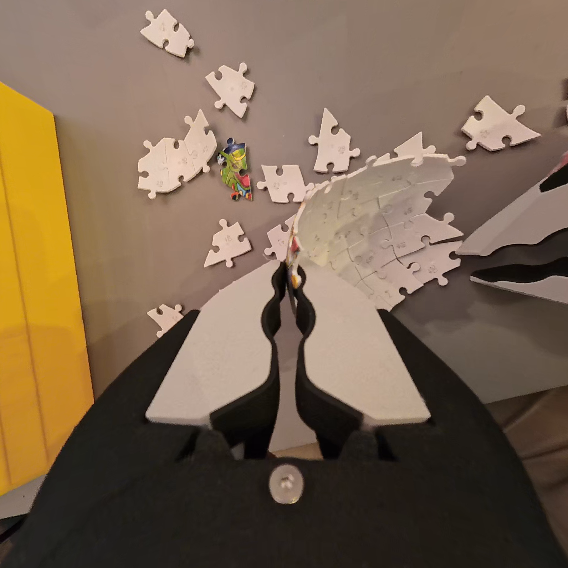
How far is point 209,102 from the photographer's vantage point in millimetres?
218

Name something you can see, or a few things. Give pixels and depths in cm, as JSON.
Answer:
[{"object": "yellow board", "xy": [1, 275], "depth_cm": 19.6}, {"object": "half-built puzzle ball", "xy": [372, 224], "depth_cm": 18.3}, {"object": "grey bench", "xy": [57, 16], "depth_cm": 23.8}]

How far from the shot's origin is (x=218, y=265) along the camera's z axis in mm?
229

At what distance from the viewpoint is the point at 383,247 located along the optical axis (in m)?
0.190

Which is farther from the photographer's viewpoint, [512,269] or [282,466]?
[512,269]

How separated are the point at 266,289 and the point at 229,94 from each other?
0.179 metres

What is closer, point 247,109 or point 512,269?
point 512,269

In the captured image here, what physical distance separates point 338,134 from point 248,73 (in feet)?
0.268

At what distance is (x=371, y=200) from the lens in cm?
17.1

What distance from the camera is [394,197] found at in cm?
17.1

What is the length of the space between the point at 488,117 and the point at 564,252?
96mm

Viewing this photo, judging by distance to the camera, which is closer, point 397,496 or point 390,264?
point 397,496

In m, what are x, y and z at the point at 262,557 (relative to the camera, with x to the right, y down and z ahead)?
(-0.003, 0.039, 0.041)

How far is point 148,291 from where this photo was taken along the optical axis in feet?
0.802

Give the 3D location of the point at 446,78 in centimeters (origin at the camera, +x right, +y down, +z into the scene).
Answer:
(10.4, -13.1, 18.2)

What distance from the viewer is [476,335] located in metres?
0.192

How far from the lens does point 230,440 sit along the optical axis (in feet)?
0.228

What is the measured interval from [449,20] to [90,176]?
0.939 ft
